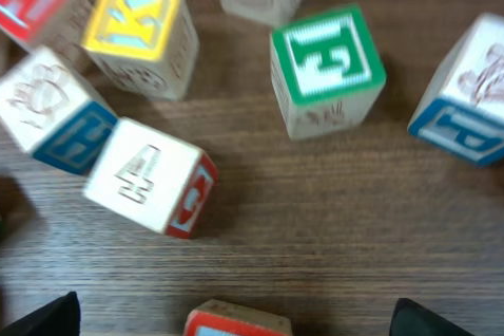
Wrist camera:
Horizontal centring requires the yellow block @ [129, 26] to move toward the right.
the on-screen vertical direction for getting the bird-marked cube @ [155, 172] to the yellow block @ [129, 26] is up
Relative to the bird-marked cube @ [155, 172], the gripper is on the right.
